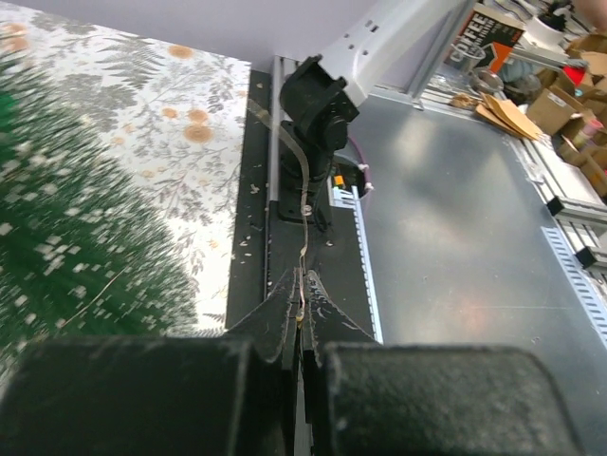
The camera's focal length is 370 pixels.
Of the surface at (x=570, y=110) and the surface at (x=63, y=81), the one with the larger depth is the surface at (x=570, y=110).
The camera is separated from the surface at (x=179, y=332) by 35.4 centimetres.
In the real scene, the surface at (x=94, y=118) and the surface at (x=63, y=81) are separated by 8.9 centimetres, point to point.
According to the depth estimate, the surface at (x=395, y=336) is 41.4 centimetres from the camera.
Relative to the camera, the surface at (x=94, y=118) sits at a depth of 49.1 centimetres.
